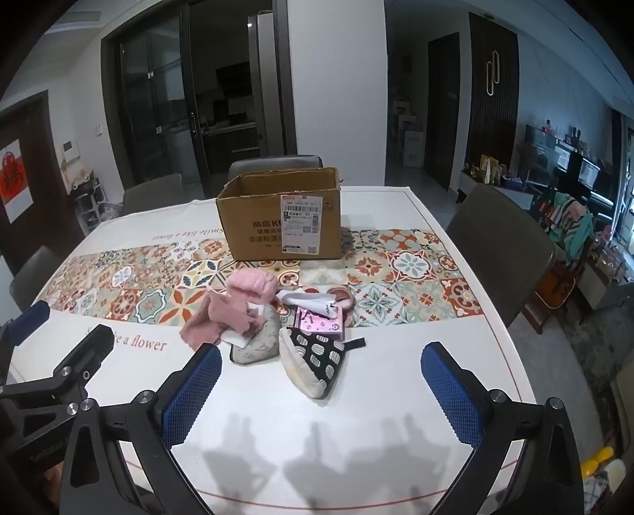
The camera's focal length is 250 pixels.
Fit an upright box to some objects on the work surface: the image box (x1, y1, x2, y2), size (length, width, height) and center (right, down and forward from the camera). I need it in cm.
gray fabric pouch: [230, 304, 281, 365]; [9.7, 6.0, 3.0]; [-7.9, 12.0, 33.1] cm

